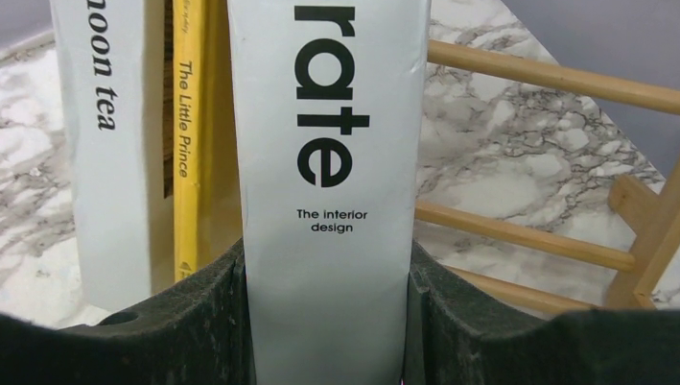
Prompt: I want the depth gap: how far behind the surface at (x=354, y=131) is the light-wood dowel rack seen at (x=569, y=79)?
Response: Compared with the surface at (x=354, y=131), the light-wood dowel rack seen at (x=569, y=79) is farther from the lens by 17.6cm.

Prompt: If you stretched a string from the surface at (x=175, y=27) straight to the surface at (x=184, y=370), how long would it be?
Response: The surface at (x=175, y=27) and the surface at (x=184, y=370) are 13.0cm apart.

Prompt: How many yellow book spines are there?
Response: There is one yellow book spine.

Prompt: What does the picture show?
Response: A gripper with dark jaws is around a thick white book, with other books and a wooden rack on a marble-patterned surface.

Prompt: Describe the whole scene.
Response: Dark gripper jaws sit on either side of a white book with black lettering on its spine. To its left are a yellow book and another white one, and to its right is a light wooden rack with round bars. The surface beneath has a white and grey-brown marble pattern.

